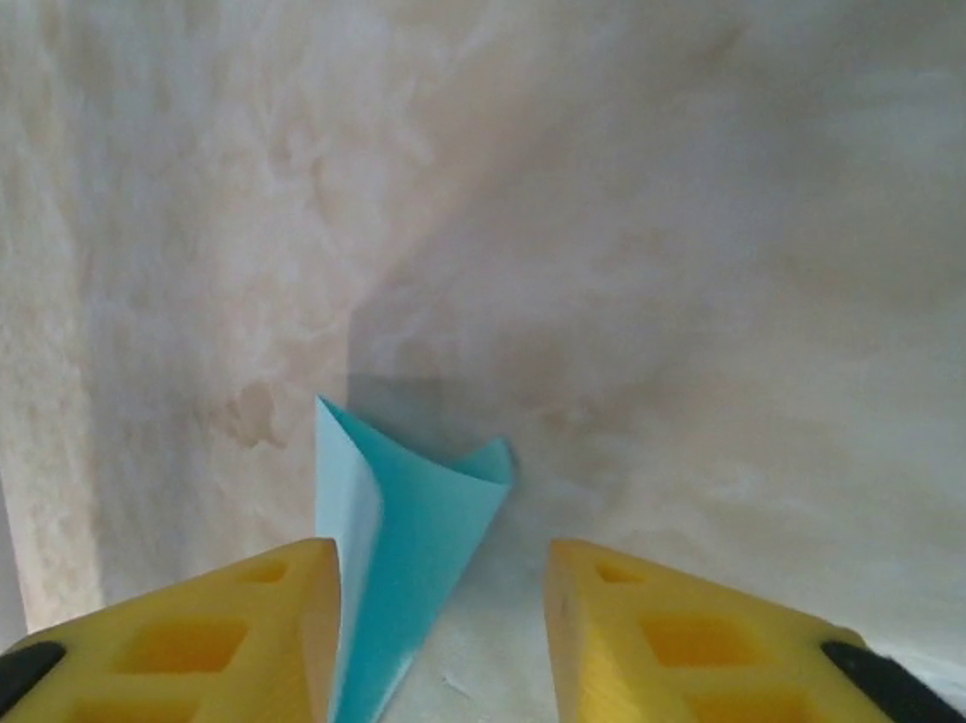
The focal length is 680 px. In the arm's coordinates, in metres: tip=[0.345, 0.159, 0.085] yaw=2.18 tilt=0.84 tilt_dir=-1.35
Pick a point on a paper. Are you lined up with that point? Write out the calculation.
Paper: pixel (407, 517)
Where the gripper would land, going straight down: (696, 439)
Offset right in the picture ~ -0.077 m
Offset up in the picture ~ -0.039 m
Picture right, in the arm's axes = (cos(yaw), sin(yaw)) = (cos(2.18), sin(2.18)) = (-0.572, 0.820)
Picture up, in the arm's axes = (-sin(yaw), cos(yaw)) = (-0.820, -0.572)
Move = offset right * picture right + offset up * picture up = -0.077 * (-0.572, 0.820) + (-0.039) * (-0.820, -0.572) = (0.076, -0.041) m
Goal = tip + move = (0.345, 0.159) + (0.076, -0.041) = (0.421, 0.118) m
Distance to move = sqrt(0.076**2 + (-0.041)**2) = 0.086 m
Lined up (within 0.02 m)? 0.086 >= 0.02, so no
